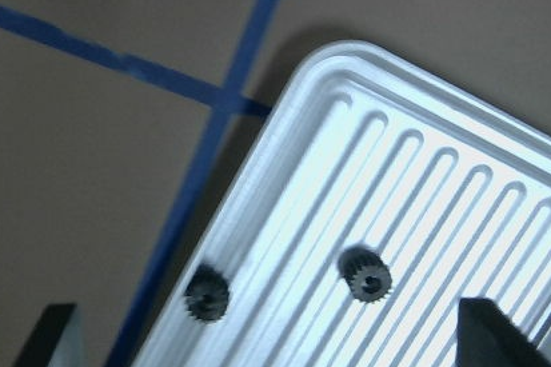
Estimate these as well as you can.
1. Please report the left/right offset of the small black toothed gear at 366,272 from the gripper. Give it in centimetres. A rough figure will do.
right: 6
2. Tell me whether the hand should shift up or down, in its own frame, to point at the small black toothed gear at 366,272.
down
